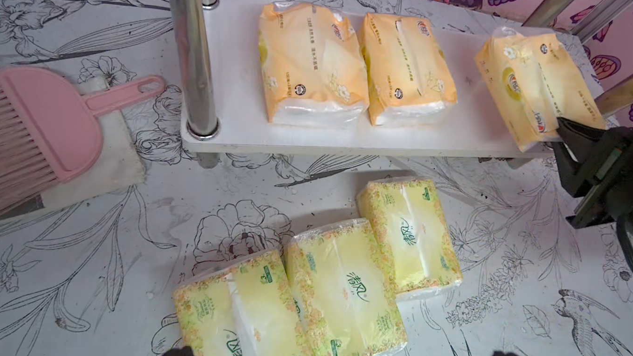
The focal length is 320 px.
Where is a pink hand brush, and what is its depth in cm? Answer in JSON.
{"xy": [13, 132], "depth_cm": 29.4}
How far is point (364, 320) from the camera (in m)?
0.31
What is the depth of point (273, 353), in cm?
26.7
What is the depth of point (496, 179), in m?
0.48
